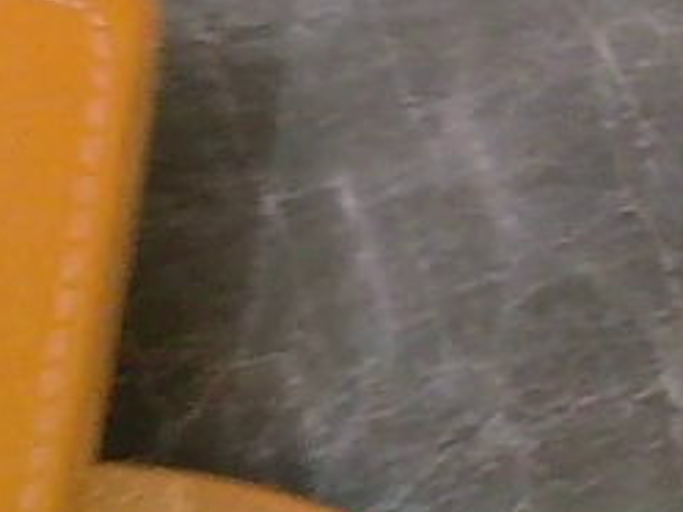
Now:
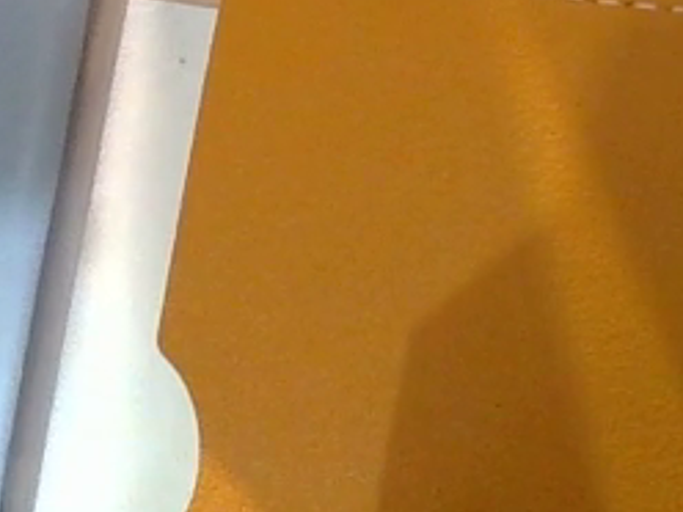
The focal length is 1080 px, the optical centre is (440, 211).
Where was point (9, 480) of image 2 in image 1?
out of view
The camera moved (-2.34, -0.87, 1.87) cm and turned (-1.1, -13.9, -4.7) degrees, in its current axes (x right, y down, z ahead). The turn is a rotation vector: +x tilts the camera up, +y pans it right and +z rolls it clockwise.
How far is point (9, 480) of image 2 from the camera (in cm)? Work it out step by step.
Match in image 1: out of view, so can't triangulate
Estimated depth ≈ 10.9 cm
